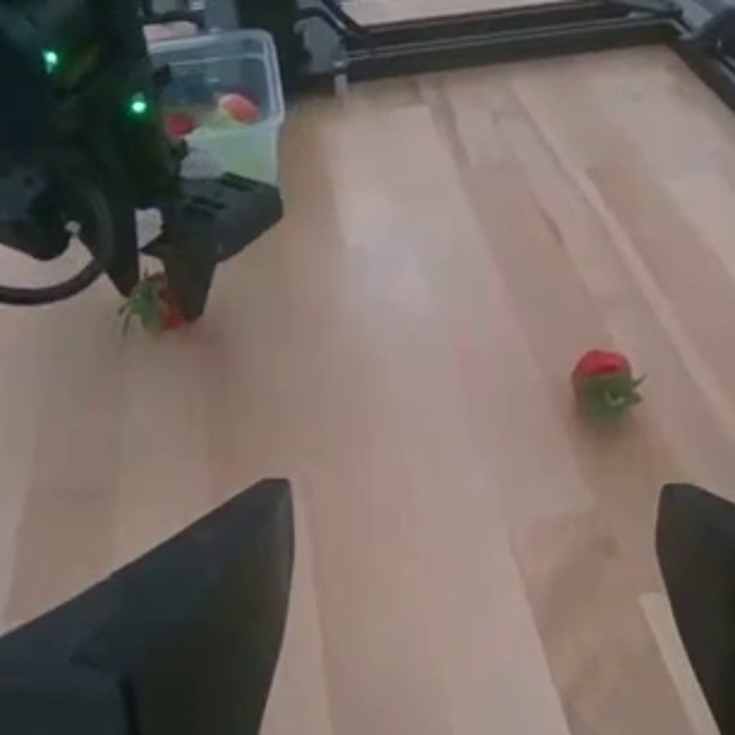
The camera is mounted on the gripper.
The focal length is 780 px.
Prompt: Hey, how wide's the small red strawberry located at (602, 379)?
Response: approx. 3.4 cm

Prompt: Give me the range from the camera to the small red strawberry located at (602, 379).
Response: approx. 41.2 cm

